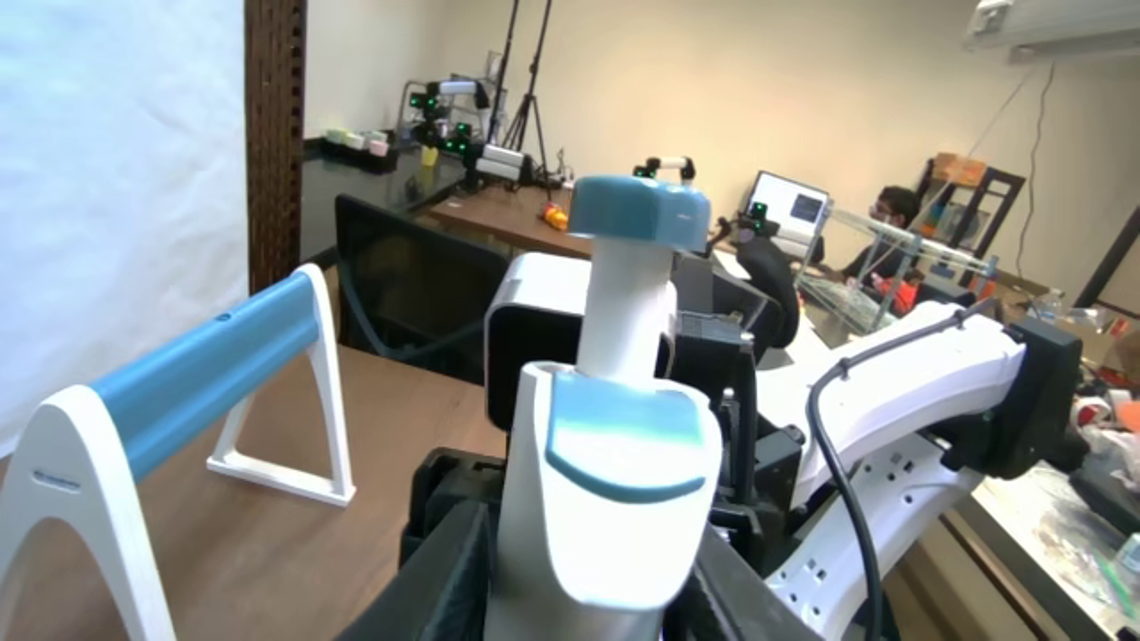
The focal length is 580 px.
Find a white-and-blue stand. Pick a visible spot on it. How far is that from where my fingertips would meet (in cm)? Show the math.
Where the fingertips would meet: at (559, 536), depth ≈ 9.6 cm
White-and-blue stand: at (615, 430), depth ≈ 7.8 cm
Ahead = object depth - fingertip depth = 7.8 - 9.6 = -1.8 cm
Right of the fingertips ≈ 0.7 cm
Down from the fingertips ≈ -2.1 cm
Distance = sqrt(ahead^2 + right^2 + down^2) = sqrt((-1.8)^2 + 0.7^2 + (-2.1)^2) = 2.9 cm
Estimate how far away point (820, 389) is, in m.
0.340
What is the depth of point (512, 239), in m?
2.089
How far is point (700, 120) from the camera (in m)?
4.233
